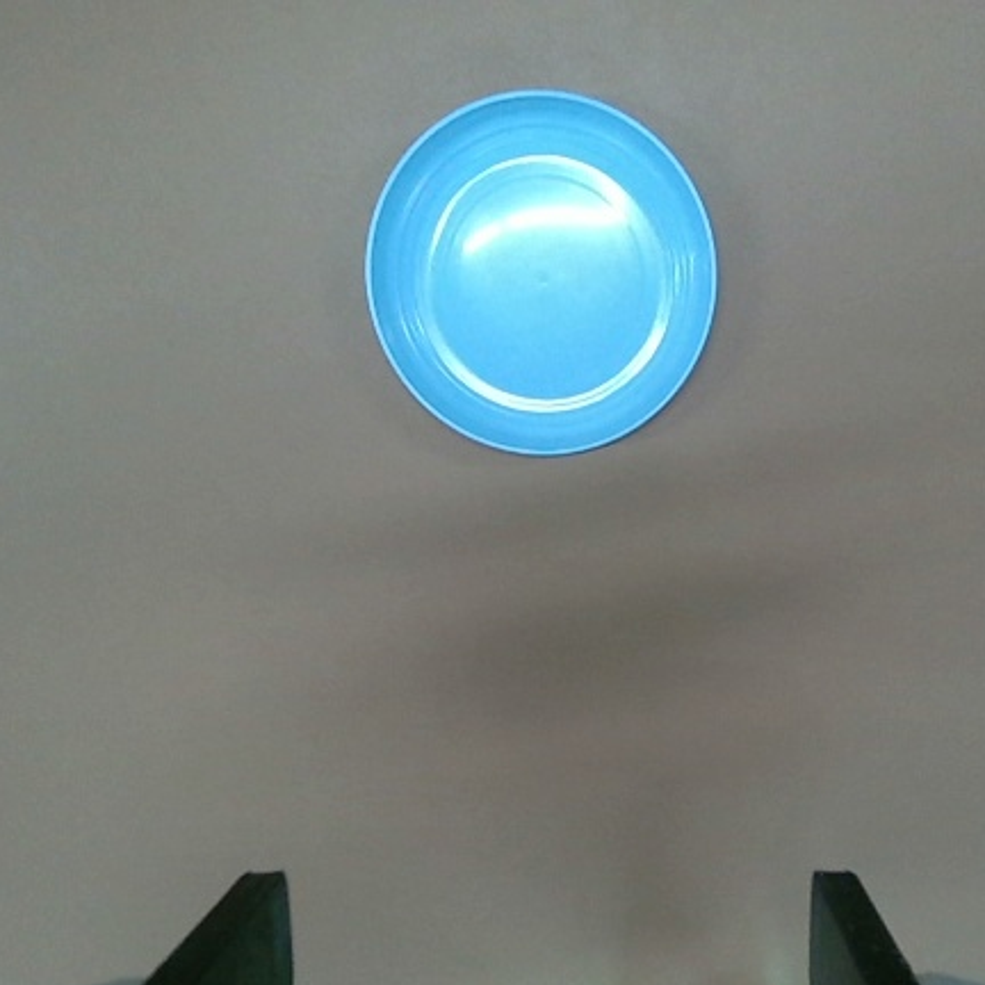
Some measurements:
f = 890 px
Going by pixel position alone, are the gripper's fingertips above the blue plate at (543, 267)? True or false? false
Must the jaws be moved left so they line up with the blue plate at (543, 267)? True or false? true
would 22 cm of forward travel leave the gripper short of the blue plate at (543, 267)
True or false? true
